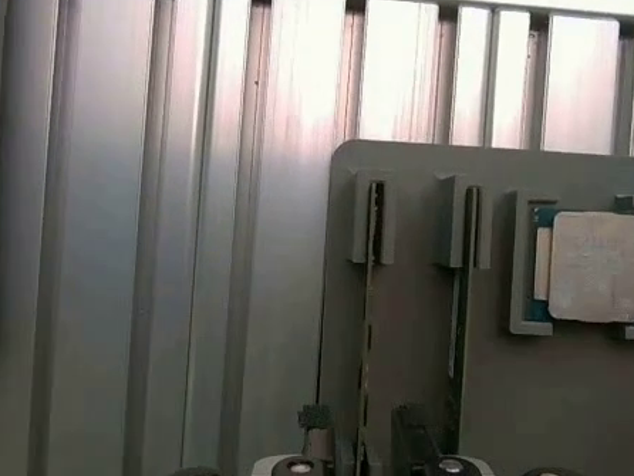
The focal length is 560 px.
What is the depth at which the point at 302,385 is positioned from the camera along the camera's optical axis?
234 millimetres

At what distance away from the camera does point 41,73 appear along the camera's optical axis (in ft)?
0.765

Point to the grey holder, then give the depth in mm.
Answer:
[592,412], 230 mm

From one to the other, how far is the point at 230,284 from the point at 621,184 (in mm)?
170

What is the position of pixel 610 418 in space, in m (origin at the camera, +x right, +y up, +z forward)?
(0.123, -0.076, 0.230)

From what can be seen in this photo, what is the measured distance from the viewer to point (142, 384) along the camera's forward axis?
0.235 m

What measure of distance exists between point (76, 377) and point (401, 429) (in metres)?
0.160

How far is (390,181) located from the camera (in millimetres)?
208

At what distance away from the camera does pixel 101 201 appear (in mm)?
234

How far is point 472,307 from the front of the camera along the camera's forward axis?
0.229 metres

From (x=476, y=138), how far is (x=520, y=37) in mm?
48

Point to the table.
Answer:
[137, 243]

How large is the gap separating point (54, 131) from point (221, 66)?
0.075 metres

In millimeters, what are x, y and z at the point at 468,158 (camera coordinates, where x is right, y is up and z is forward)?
(63, 33, 231)

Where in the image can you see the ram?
[373, 314]

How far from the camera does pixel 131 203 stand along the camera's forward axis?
0.767ft

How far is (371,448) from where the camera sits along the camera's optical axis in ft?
0.738
